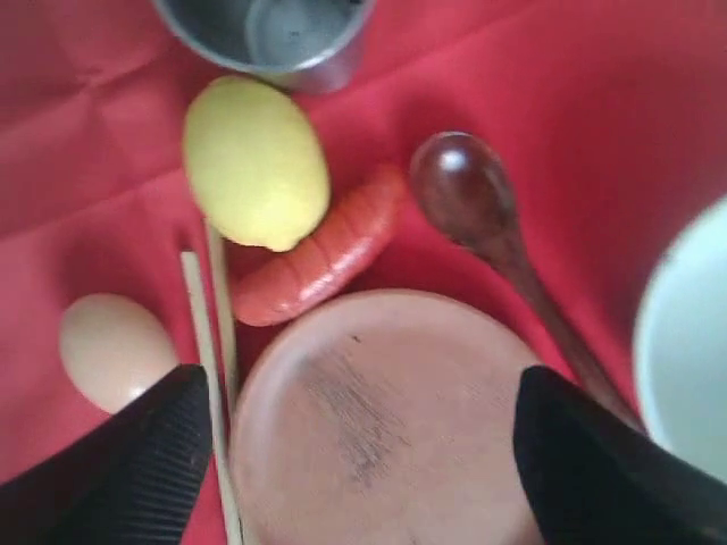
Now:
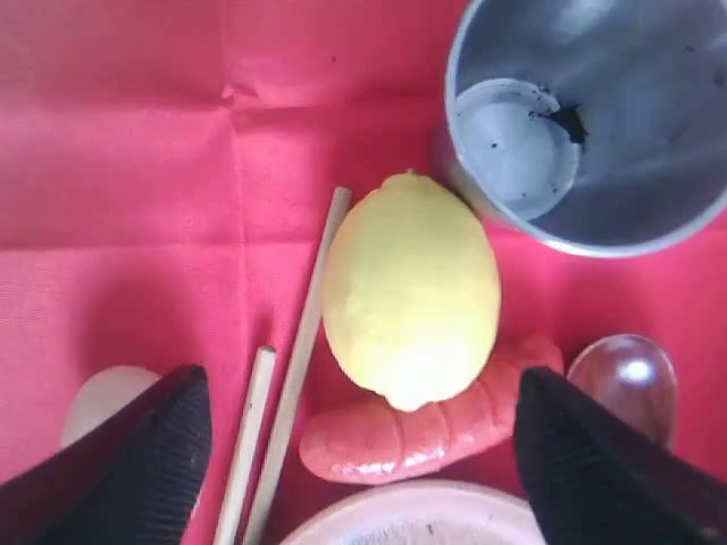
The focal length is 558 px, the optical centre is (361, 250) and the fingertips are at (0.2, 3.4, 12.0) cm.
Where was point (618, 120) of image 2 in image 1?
out of view
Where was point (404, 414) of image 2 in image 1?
[292, 258]
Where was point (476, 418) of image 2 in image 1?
[341, 239]
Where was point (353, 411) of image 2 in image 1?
[260, 270]
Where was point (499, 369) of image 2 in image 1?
[352, 199]
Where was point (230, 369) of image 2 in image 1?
[167, 274]
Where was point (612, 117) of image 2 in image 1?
out of view
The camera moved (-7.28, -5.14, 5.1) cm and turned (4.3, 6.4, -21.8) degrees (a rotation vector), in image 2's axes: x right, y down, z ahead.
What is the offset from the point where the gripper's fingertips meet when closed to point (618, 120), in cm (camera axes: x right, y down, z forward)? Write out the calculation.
Same point in image 1: out of view, so can't triangulate
Depth ≈ 18.5 cm
Right of the camera ≈ 8.4 cm
Down from the camera ≈ -4.2 cm
From the fingertips = (right, down, depth) − fingertips = (8.4, -4.2, 18.5) − (0.2, 3.4, 12.0) = (8.2, -7.6, 6.5) cm
Between the fingers? no
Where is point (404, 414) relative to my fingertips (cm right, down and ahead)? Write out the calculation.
Same point in image 1: (292, 258)
Lens distortion: small
Without the rotation = (292, 258) rotated by (-4.3, -6.4, 21.8) degrees = (223, 261)
Shift in x = 223 − 404 = -181 px
Pixels from centre = 223 − 361 = -138 px
Depth = (focal length × move right − pixels from centre × move ahead) / shift = (558 × (-7.28) − (-138) × 5.1) / (-181) = (-4062.24 − (-703.8)) / (-181) = -3358.44 / (-181) = 18.6 cm
Right of the camera = (x − centre x) × depth / focal length = (404 − 361) × 18.6 / 558 = 1.4 cm
Down from the camera = (y − centre y) × depth / focal length = (414 − 250) × 18.6 / 558 = 5.5 cm
From the fingertips = (right, down, depth) − fingertips = (1.4, 5.5, 18.6) − (0.2, 3.4, 12.0) = (1.2, 2.1, 6.6) cm
Between the fingers? no
